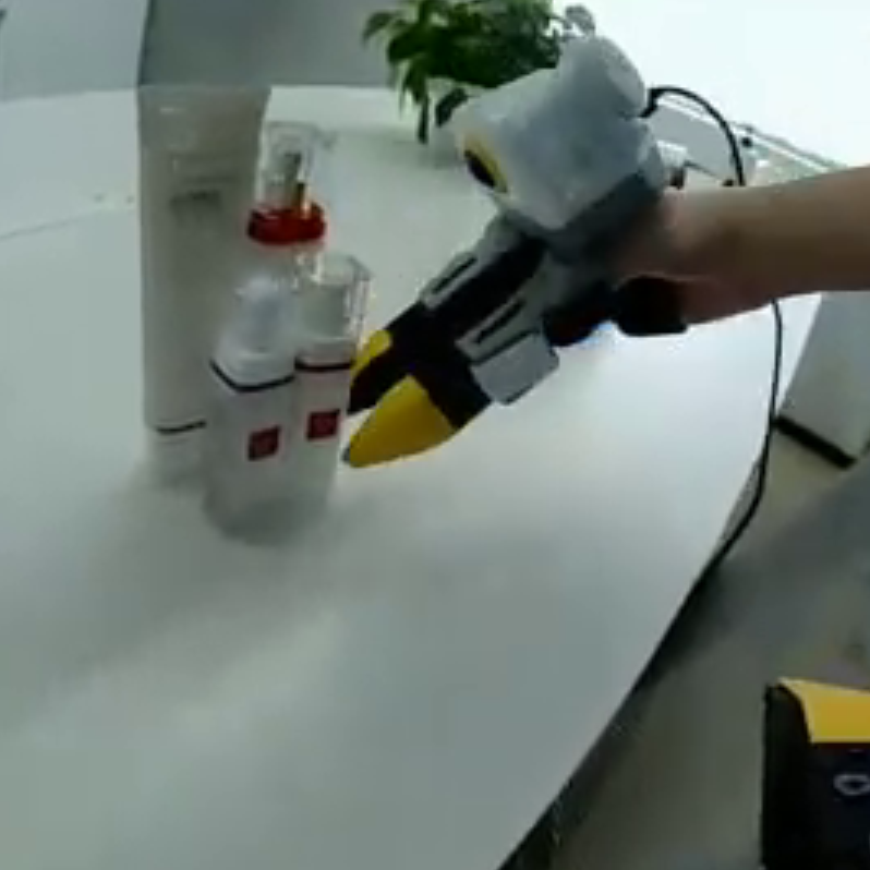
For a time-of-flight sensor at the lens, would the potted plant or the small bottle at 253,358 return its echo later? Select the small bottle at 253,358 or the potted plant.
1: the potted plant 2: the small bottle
1: the potted plant
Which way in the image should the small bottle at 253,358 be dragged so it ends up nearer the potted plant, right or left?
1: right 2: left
1: right
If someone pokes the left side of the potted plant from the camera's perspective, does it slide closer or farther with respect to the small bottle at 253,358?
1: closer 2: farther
2: farther
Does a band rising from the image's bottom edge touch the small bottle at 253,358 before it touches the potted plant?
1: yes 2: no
1: yes
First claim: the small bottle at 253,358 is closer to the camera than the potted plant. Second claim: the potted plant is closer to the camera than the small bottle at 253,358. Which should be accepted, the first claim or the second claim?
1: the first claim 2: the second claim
1: the first claim
